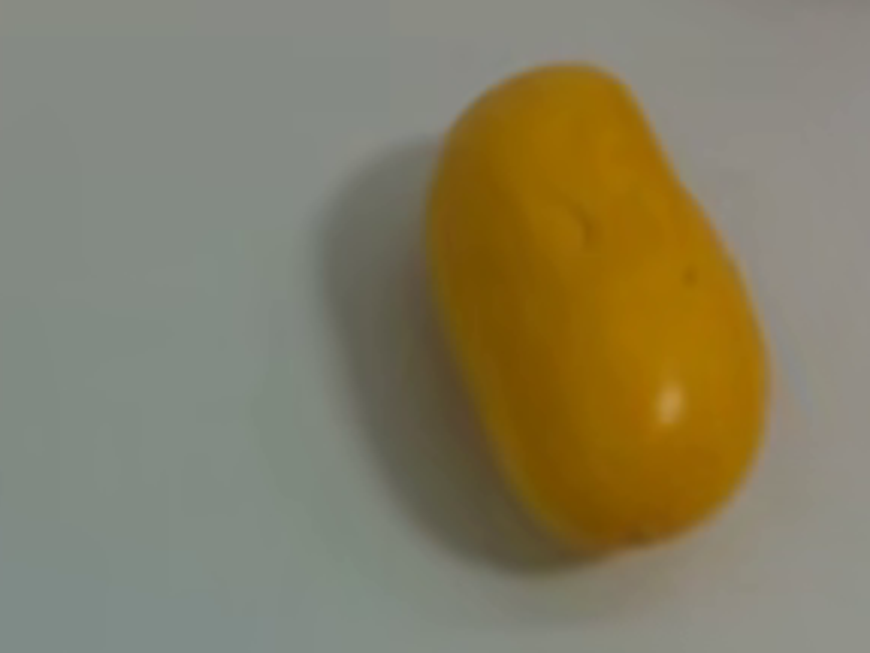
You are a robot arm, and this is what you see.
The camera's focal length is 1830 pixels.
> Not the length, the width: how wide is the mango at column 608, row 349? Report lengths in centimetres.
5.7 centimetres
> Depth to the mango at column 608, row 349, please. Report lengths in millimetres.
357 millimetres
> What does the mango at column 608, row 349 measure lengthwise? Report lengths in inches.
4.0 inches
